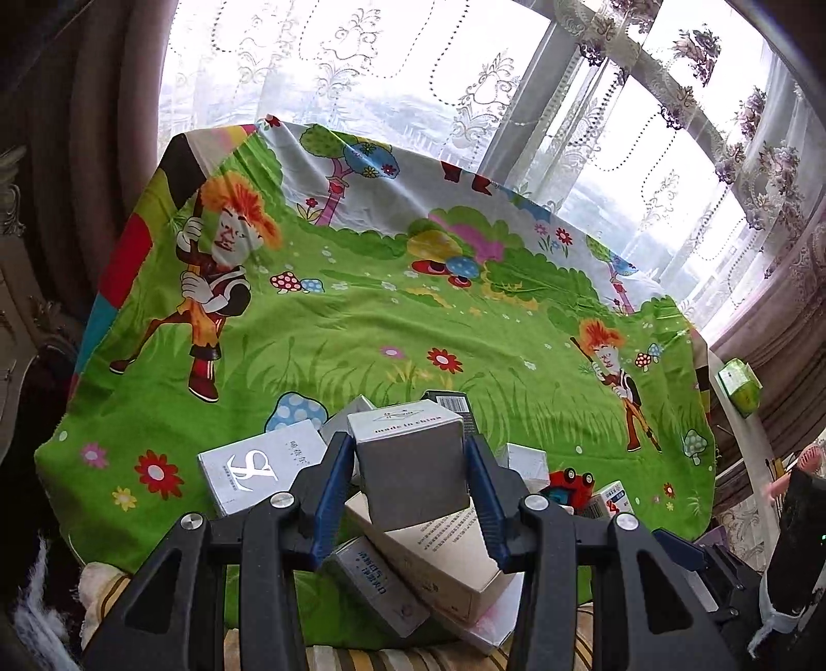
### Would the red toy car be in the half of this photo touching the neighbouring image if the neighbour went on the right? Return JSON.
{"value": "yes"}

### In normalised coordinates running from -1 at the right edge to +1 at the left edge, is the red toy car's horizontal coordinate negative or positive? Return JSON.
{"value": "negative"}

